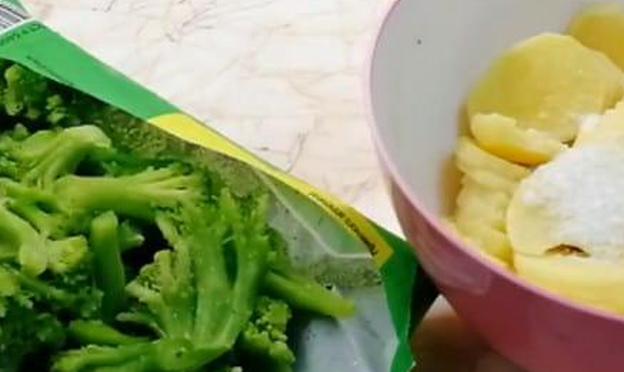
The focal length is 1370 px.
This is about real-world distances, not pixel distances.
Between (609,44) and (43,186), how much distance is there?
28 centimetres

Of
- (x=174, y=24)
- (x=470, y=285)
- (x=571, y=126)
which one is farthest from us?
(x=174, y=24)

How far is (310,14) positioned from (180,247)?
1.00 ft

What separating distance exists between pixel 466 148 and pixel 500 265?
110 millimetres

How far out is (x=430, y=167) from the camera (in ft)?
2.03

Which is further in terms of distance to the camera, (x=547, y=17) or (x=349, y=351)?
(x=547, y=17)

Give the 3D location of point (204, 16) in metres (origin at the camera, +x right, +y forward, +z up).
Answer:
(-0.07, 0.83, 0.10)

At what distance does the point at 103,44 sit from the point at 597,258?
366 millimetres

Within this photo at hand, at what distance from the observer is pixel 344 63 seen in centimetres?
79

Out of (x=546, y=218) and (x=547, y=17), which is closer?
(x=546, y=218)

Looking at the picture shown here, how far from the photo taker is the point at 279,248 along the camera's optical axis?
0.58 meters

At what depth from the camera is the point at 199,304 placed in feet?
1.79

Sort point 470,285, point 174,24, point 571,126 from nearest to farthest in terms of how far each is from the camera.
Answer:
point 470,285 → point 571,126 → point 174,24

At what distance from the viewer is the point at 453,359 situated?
613mm

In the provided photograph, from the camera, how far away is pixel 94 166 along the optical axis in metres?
0.60

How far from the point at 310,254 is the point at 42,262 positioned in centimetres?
12

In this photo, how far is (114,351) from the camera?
20.7 inches

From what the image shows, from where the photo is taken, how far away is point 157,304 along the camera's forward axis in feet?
1.80

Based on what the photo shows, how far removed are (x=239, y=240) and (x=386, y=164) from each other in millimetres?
69

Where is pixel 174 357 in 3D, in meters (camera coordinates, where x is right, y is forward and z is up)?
(-0.05, 0.52, -0.07)

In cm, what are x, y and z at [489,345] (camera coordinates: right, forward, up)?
(8, 60, -7)

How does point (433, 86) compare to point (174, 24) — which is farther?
point (174, 24)

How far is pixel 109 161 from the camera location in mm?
602
